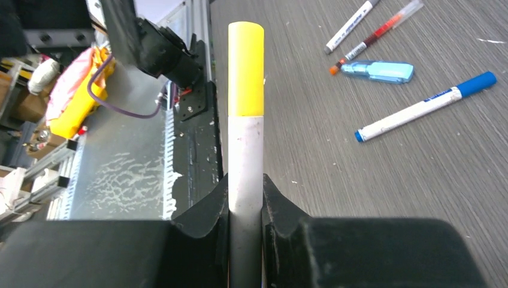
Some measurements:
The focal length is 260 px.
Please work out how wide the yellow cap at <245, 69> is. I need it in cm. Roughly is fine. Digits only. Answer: 1
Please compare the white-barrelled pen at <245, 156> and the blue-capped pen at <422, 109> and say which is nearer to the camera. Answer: white-barrelled pen
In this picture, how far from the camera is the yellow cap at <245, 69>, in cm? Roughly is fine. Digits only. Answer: 8
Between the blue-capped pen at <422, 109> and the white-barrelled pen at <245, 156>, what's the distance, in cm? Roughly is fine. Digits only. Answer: 28
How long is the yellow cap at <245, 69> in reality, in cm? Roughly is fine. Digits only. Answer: 3
